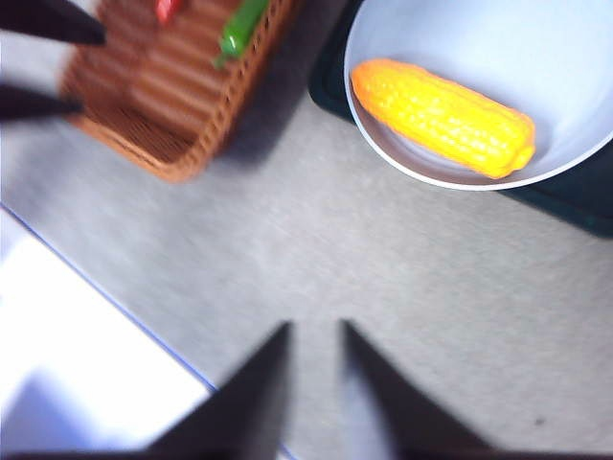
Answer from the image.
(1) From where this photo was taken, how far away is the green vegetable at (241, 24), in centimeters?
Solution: ~35.6cm.
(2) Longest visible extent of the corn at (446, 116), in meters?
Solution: ~0.137m.
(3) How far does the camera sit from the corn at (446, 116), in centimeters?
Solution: ~28.1cm.
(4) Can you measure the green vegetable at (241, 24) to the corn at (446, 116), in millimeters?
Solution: ~189mm.
